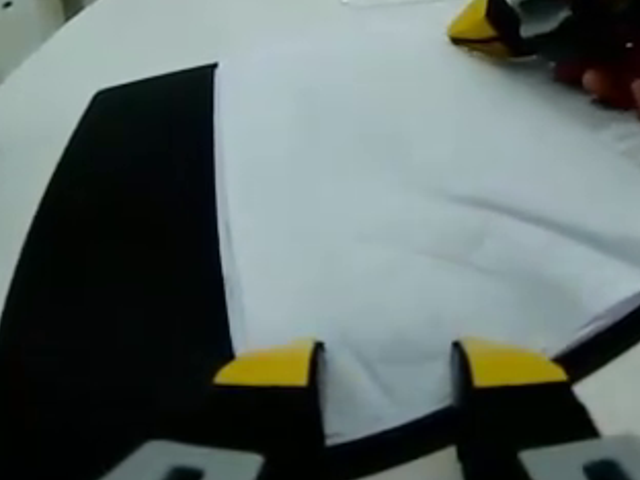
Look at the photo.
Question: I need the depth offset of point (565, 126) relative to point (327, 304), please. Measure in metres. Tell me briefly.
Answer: 0.048m farther.

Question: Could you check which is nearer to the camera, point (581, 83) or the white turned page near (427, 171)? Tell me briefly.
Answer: The white turned page near (427, 171), it seems.

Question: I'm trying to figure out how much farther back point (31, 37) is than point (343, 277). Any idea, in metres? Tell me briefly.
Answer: Around 1.630m, I think.

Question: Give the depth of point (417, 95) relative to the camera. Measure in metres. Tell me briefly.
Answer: Looks like 0.239m.

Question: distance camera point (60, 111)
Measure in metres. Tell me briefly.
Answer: 0.303m, roughly.

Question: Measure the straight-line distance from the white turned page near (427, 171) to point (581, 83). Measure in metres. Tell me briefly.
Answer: Best guess: 0.132m.

